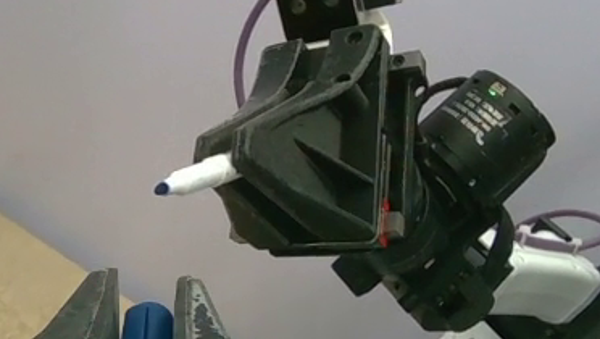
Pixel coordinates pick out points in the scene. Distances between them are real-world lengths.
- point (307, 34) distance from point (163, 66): 47.6cm.
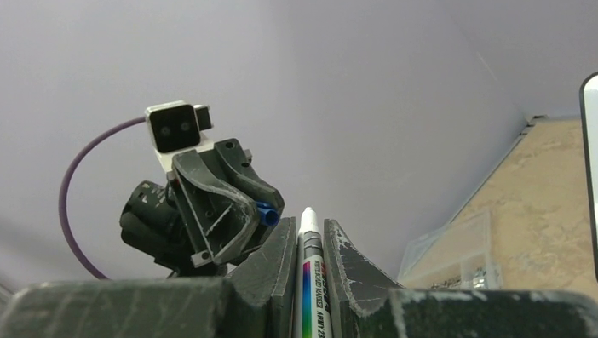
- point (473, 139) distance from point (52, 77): 89.0cm.
